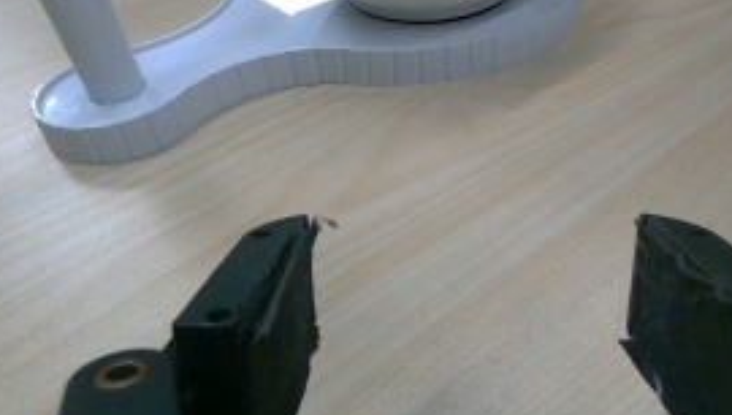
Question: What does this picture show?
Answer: It shows the two dark jaws of an open gripper over a light wood-grain surface, with part of a pale grey object behind them.

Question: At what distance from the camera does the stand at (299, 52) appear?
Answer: In this image, the depth of the stand at (299, 52) is roughly 0.243m.

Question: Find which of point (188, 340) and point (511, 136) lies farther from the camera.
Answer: Comparing how far point (188, 340) and point (511, 136) are from the camera, the farther is point (511, 136).

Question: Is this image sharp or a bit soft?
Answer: It looks a bit soft and low in resolution.

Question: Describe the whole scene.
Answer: Two dark, worn-looking gripper jaws reach in from the bottom of the view, with bare wood-grain surface between them. Beyond them, at the top, is a pale grey curved base with a ridged edge, carrying an upright post on the left and a rounded pale item further right. The top of the base and what it holds are cut off by the frame.

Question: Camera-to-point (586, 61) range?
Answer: The z-distance from the camera to point (586, 61) is 0.244m.

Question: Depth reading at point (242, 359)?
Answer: Seen from the camera, point (242, 359) lies at a depth of 0.069m.

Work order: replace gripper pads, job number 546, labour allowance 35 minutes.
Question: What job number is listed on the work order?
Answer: Job number 546

